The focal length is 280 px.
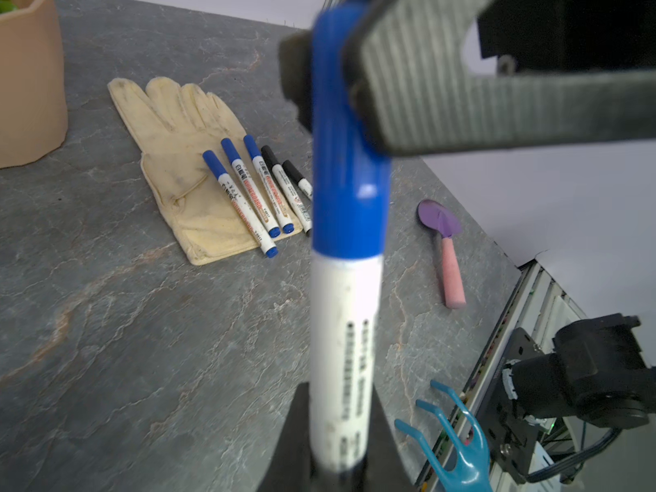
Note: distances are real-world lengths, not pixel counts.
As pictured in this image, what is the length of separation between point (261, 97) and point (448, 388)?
0.459 meters

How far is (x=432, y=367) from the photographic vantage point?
326 millimetres

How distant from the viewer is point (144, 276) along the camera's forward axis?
241 millimetres

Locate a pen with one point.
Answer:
(345, 340)

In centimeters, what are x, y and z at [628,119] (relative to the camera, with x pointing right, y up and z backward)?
(4.5, 1.8, -4.1)

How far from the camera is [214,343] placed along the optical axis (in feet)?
0.785

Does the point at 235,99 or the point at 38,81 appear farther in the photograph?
the point at 235,99

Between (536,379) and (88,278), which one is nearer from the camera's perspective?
(88,278)

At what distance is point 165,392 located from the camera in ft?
0.683

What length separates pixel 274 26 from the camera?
59.3cm

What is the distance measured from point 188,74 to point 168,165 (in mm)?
186

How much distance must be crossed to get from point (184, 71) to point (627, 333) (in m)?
0.599

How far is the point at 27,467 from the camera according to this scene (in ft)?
0.539

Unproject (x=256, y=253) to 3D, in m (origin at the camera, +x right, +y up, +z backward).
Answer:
(-0.077, -0.007, -0.302)

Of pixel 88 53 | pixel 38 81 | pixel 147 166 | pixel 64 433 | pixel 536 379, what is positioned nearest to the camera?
pixel 64 433

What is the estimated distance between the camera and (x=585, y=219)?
49.7cm

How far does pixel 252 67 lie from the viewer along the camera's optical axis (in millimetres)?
475

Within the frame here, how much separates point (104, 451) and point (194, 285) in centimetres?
11.9
